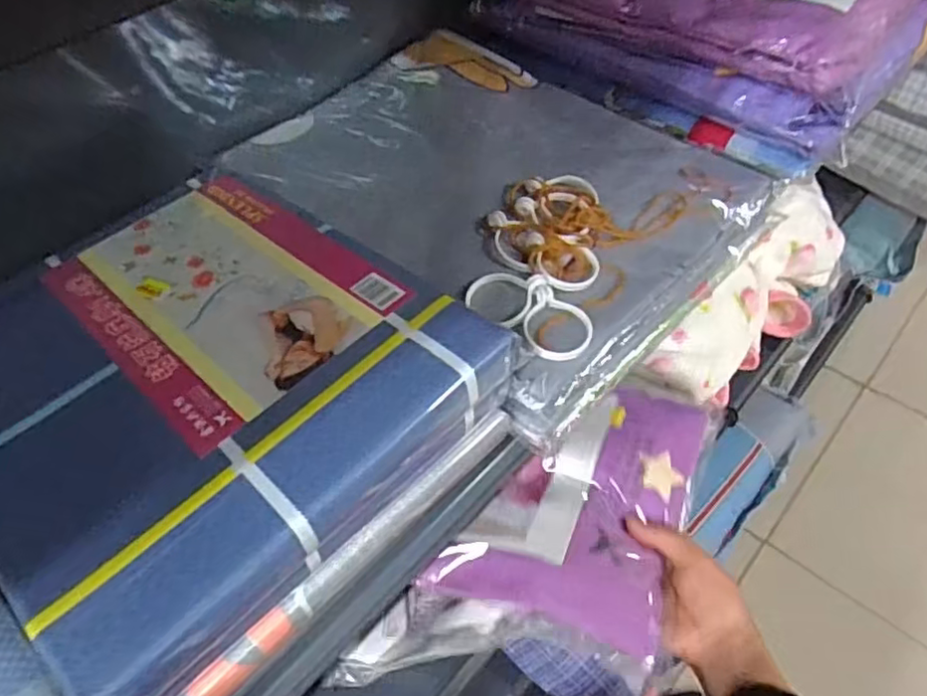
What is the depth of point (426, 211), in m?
0.464
